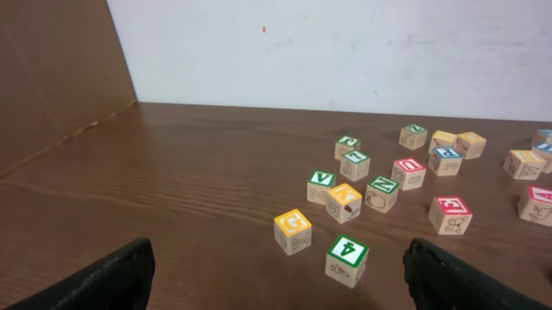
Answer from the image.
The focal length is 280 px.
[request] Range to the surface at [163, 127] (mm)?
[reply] 582 mm.
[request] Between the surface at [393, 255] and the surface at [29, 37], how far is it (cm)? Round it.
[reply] 65 cm.
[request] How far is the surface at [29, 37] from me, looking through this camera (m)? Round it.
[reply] 0.47 m.
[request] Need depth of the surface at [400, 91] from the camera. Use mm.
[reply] 559 mm.
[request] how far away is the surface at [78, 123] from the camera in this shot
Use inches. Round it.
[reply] 22 in.
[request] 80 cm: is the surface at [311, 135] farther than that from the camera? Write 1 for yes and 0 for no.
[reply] 0
